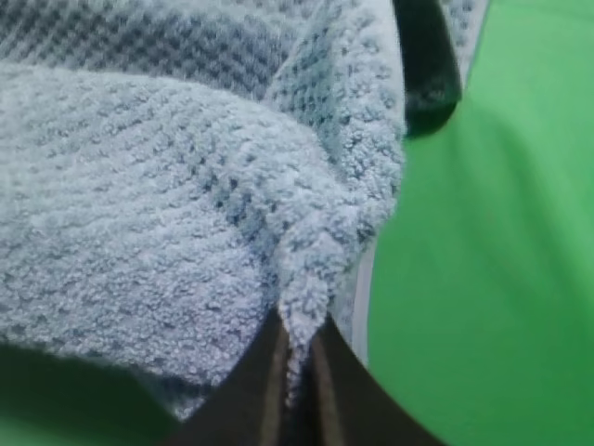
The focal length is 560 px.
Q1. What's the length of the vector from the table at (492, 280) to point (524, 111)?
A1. Roughly 9 cm in a straight line.

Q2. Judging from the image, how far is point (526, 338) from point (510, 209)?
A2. I get 7 cm.

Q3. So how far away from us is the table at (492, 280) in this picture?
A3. The depth is 30 cm.

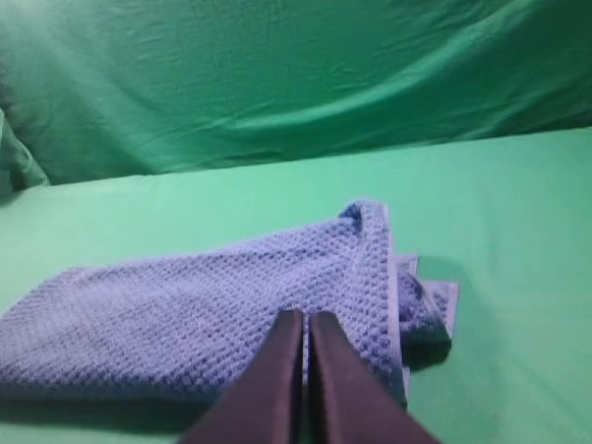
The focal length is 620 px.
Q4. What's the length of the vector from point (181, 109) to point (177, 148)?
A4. Roughly 8 cm in a straight line.

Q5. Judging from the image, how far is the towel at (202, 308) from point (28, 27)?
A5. I get 82 cm.

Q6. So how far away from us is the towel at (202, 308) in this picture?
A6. The depth is 47 cm.

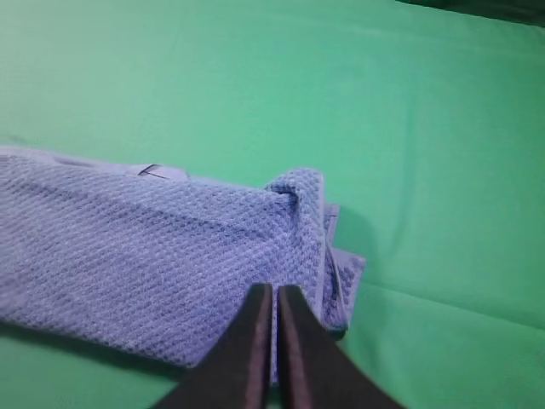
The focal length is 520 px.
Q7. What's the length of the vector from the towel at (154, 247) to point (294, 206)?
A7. Roughly 14 cm in a straight line.

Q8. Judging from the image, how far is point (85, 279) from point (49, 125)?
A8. I get 21 cm.

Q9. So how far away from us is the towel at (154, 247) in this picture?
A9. The depth is 49 cm.

